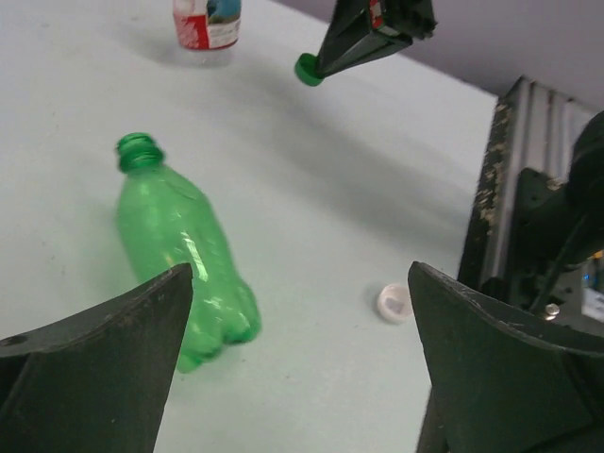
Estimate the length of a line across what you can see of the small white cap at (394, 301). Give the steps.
Physical span ≈ 3.3 cm
Opposite edges: (394, 284), (394, 323)
Apparent span = 323 - 284 = 39 px
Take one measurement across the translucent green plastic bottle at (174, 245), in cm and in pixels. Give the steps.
Physical span ≈ 5.9 cm
Opposite edges: (132, 265), (219, 226)
Apparent span = √((219 - 132)² + (265 - 226)²) = 95 px
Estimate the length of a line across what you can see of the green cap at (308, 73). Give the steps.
Physical span ≈ 3.0 cm
Opposite edges: (302, 54), (313, 86)
Apparent span = √((313 - 302)² + (86 - 54)²) = 34 px
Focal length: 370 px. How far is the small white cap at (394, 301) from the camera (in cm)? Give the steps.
Depth = focal length · physical span / apparent span = 370 · 3.3 / 39 = 31.3 cm
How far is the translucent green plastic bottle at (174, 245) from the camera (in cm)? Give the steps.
Depth = focal length · physical span / apparent span = 370 · 5.9 / 95 = 23.0 cm
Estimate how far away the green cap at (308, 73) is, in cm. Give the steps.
Depth = focal length · physical span / apparent span = 370 · 3.0 / 34 = 32.6 cm
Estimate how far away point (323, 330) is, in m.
0.28
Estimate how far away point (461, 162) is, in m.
0.43
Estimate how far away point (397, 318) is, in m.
0.30
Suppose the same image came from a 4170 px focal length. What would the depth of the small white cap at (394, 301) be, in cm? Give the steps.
Depth = focal length · physical span / apparent span = 4170 · 3.3 / 39 = 352.8 cm
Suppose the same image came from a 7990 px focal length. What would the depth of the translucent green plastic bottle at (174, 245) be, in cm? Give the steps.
Depth = focal length · physical span / apparent span = 7990 · 5.9 / 95 = 496.2 cm
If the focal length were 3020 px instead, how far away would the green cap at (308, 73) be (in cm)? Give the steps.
Depth = focal length · physical span / apparent span = 3020 · 3.0 / 34 = 266.5 cm
